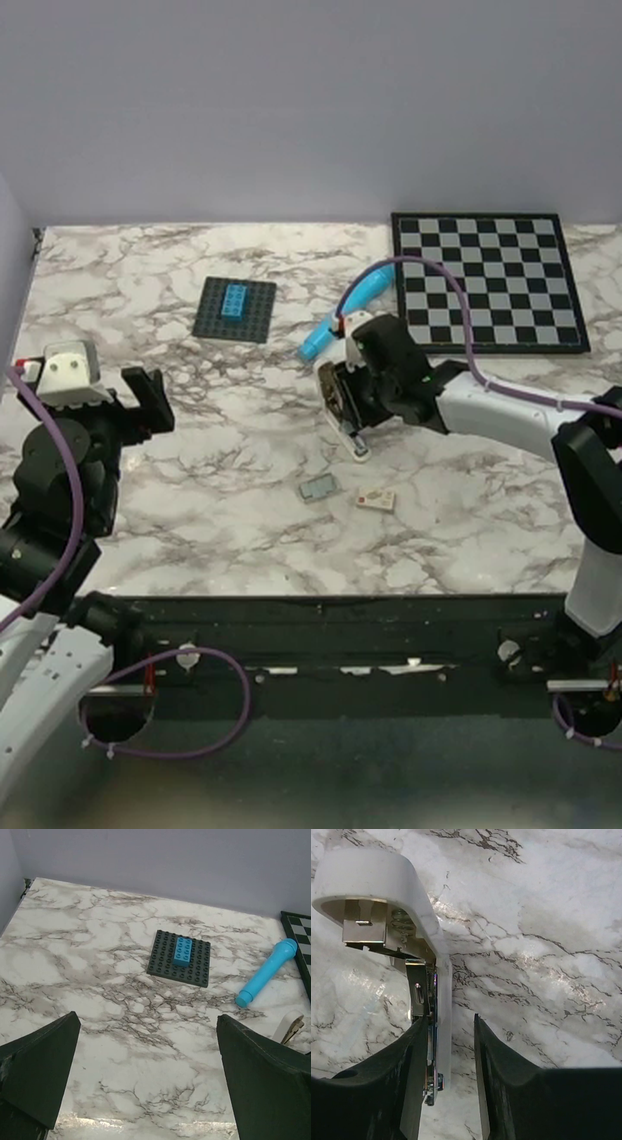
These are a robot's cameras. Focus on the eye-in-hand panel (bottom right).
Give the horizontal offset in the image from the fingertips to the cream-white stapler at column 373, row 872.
0.6 inches left

